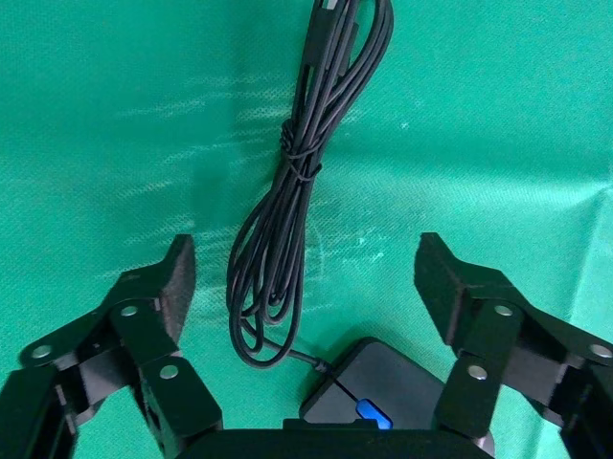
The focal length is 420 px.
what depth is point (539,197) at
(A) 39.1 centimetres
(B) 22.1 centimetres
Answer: (B) 22.1 centimetres
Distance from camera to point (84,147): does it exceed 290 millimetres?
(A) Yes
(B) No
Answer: (B) No
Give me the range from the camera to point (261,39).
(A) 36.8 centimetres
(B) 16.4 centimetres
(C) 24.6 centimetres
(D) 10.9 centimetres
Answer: (B) 16.4 centimetres
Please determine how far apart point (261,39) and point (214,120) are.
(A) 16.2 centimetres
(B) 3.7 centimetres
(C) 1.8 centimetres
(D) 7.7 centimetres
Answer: (B) 3.7 centimetres
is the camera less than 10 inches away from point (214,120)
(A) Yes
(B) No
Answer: (A) Yes
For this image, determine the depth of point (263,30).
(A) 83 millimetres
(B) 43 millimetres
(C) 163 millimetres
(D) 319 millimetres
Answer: (C) 163 millimetres
